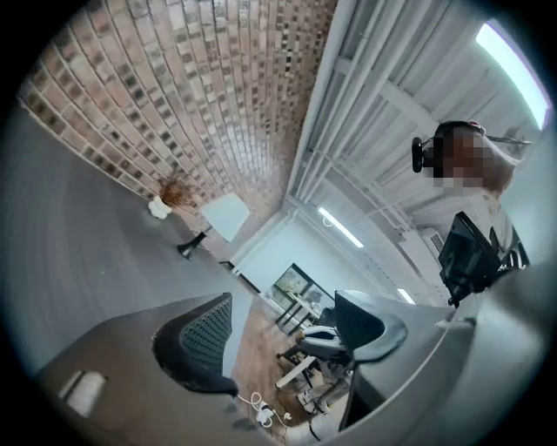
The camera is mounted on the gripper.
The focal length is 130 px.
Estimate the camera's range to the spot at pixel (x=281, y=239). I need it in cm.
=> 367.0cm
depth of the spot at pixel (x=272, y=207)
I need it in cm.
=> 318.4cm
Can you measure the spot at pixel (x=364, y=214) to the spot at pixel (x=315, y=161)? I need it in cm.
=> 125.4cm
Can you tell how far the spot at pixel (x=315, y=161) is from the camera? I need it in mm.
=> 1926mm
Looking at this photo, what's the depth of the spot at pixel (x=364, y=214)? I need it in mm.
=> 2119mm
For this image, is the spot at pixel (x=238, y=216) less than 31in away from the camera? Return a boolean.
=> True
